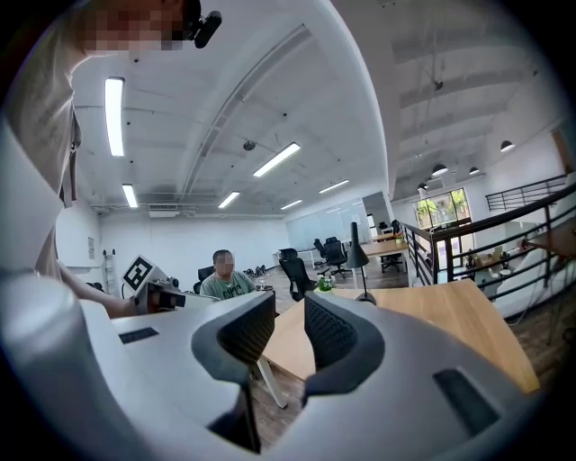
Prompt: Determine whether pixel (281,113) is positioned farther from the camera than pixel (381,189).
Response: No.

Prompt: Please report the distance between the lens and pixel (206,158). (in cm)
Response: About 263 cm.

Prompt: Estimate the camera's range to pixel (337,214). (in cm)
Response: About 574 cm.

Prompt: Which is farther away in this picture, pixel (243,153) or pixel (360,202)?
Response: Pixel (360,202).

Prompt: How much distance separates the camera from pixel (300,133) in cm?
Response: About 288 cm.

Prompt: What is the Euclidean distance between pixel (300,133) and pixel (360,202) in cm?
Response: About 377 cm.

